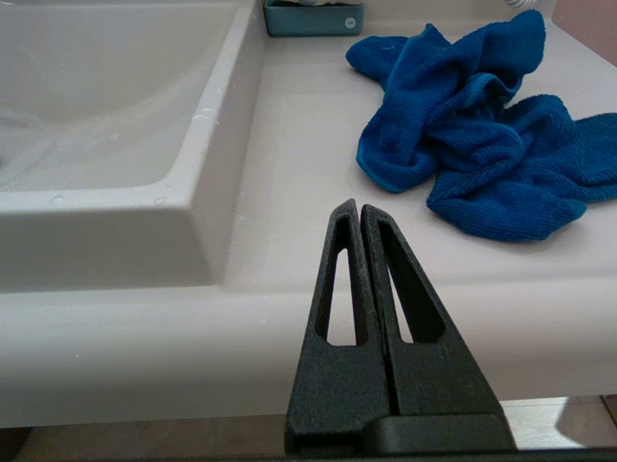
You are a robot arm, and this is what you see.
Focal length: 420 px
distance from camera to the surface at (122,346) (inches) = 8
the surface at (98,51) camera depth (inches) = 18
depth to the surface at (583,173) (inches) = 10
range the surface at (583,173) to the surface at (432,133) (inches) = 4
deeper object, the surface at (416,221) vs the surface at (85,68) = surface at (85,68)
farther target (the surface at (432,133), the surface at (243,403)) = surface at (432,133)
